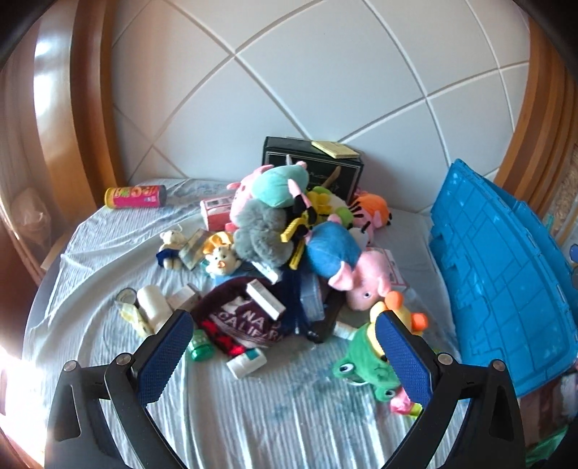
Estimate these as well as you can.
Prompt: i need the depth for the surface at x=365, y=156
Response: Roughly 0.670 m.

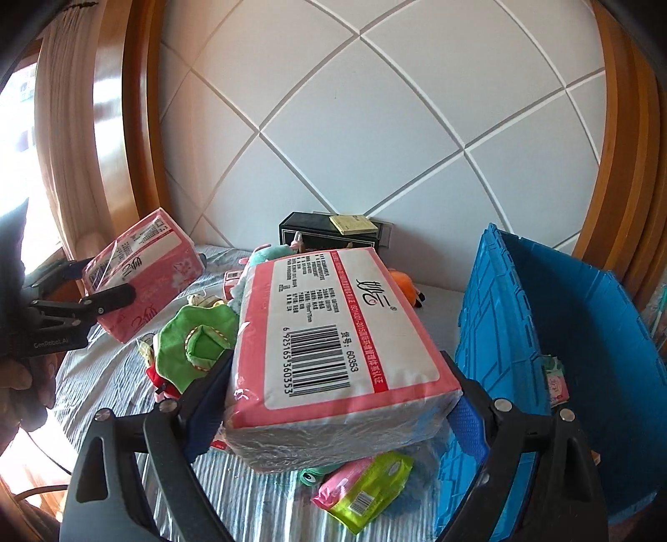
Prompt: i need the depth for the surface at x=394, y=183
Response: Roughly 0.675 m.

